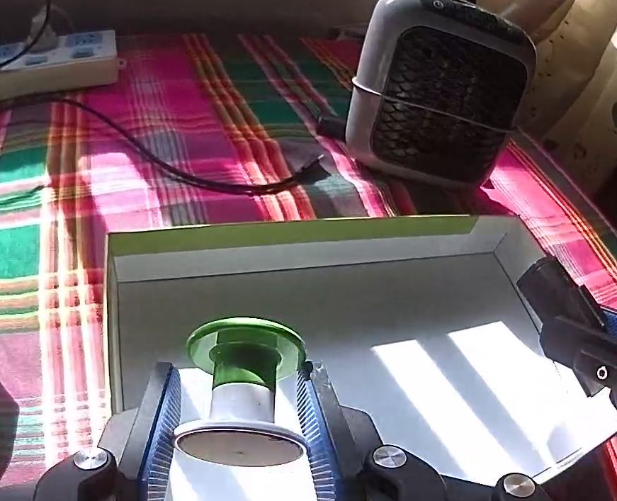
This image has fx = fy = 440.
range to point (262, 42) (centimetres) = 44.2
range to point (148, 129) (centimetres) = 28.2
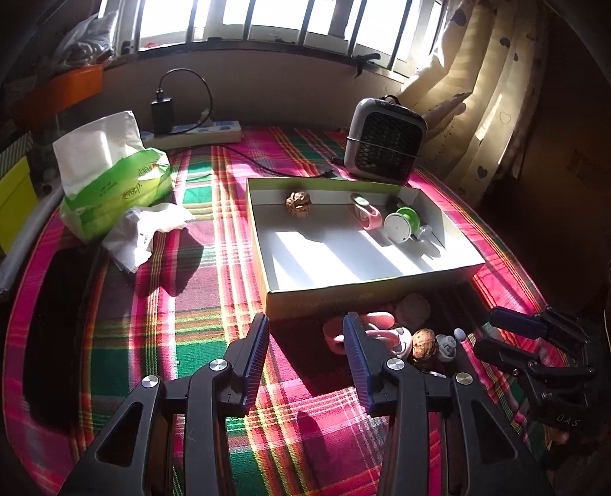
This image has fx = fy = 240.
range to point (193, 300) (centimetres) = 16.2
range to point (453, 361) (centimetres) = 16.2
